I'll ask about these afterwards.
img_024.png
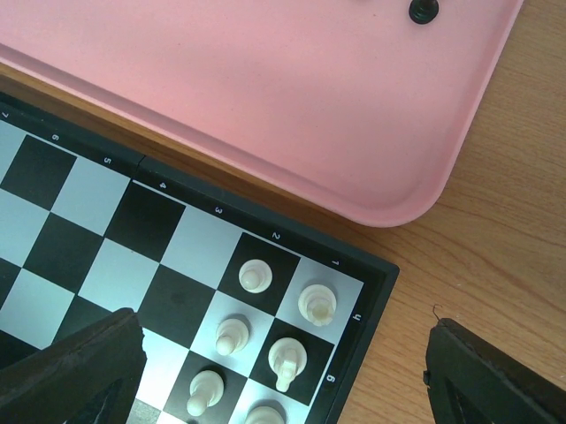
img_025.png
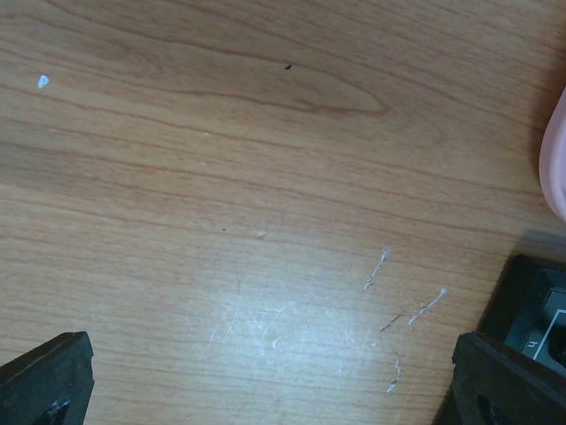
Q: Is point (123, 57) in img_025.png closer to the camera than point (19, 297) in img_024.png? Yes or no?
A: Yes
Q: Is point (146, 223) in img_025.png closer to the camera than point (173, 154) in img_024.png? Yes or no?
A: Yes
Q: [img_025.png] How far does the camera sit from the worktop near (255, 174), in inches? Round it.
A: 5 in
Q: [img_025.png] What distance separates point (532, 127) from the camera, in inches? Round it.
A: 6 in
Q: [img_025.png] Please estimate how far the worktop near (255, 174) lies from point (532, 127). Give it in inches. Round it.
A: 4 in
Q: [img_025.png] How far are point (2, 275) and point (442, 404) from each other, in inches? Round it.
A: 7 in
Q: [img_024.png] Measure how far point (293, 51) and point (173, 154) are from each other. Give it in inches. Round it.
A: 4 in
